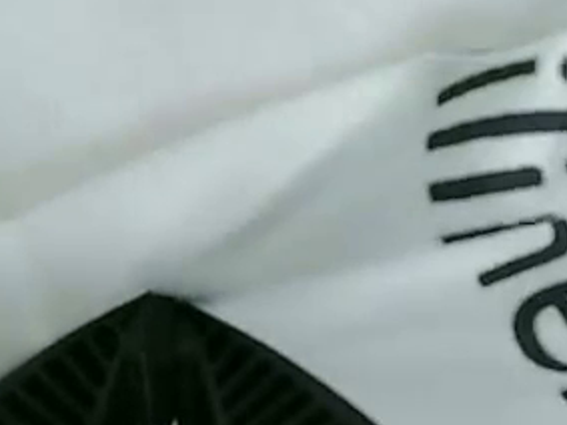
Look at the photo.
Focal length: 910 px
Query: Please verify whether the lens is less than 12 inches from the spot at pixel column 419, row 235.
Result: Yep
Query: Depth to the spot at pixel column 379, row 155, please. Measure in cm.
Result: Approx. 13.1 centimetres
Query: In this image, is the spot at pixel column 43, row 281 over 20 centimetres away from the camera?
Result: Nope
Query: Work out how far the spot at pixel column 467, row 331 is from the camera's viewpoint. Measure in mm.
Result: Approx. 147 millimetres
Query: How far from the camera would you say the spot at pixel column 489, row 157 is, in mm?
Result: Approx. 134 millimetres
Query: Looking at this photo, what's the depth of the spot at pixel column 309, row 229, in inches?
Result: Approx. 5.4 inches
